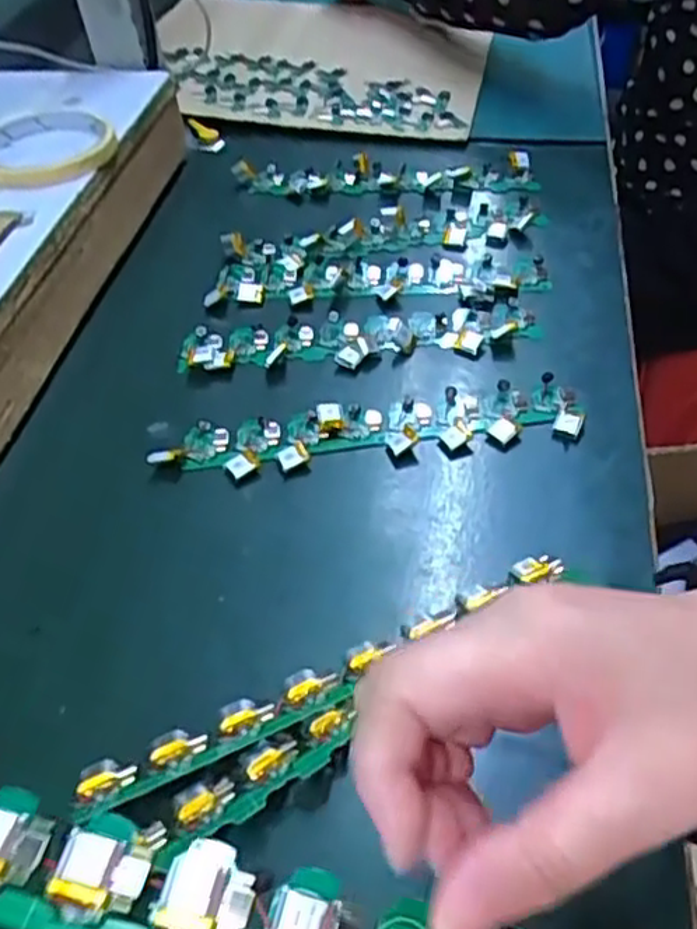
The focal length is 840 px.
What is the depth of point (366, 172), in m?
0.645
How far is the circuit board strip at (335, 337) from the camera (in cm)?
52.2
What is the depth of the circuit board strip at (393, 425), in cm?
46.3
